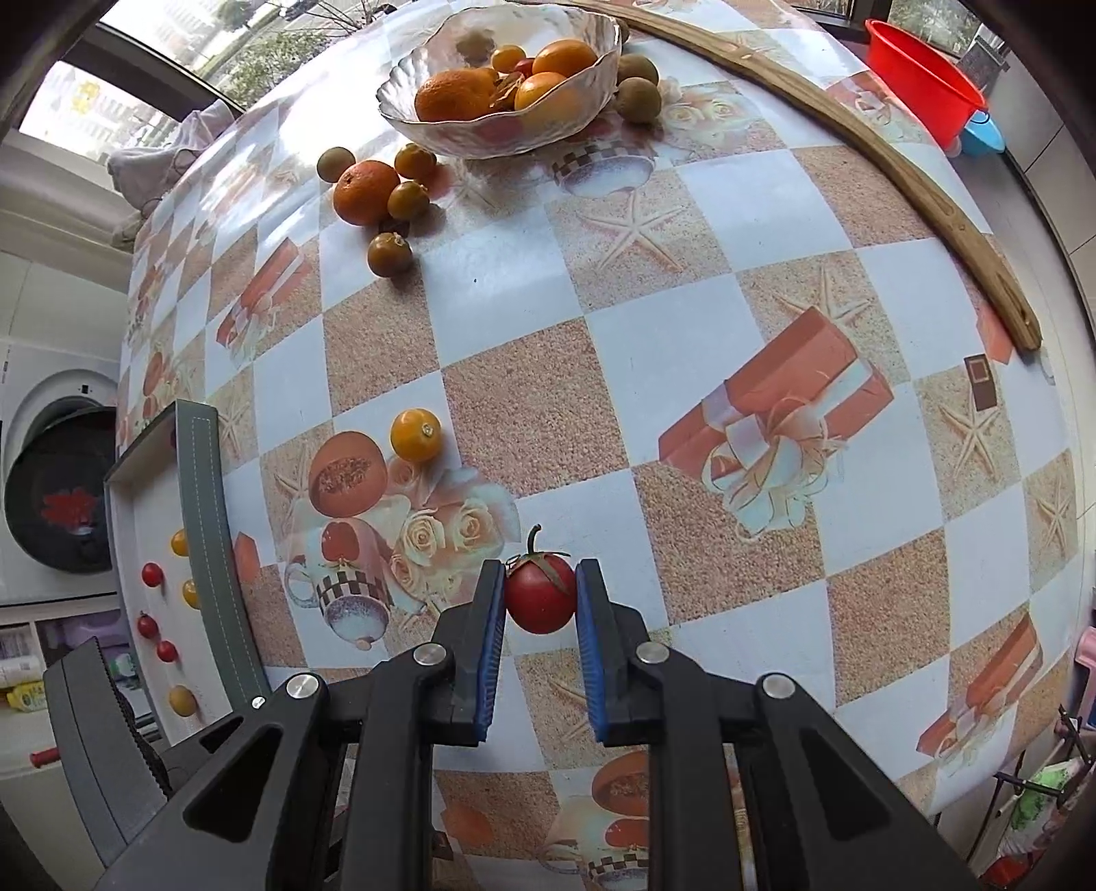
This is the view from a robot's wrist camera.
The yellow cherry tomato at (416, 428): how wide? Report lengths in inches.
0.8 inches
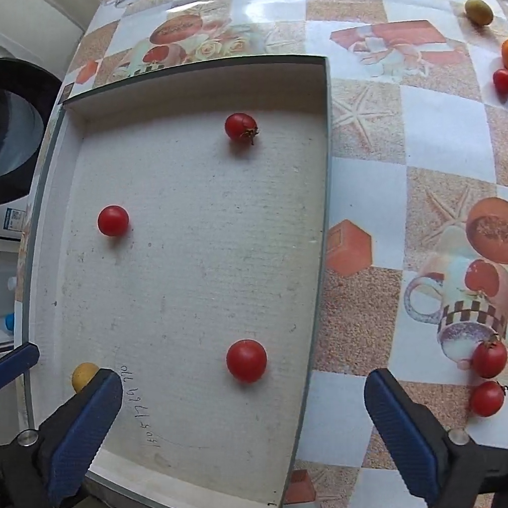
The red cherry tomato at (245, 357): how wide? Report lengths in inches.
0.9 inches
